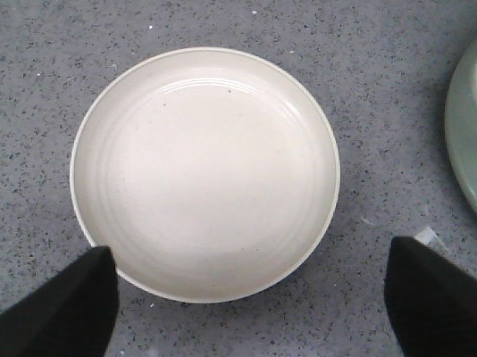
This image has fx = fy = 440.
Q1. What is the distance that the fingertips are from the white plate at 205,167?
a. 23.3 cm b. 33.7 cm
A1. a

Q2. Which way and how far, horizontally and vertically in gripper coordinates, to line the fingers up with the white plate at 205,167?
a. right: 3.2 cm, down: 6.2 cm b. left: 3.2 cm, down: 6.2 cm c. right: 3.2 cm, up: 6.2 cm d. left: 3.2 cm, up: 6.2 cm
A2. b

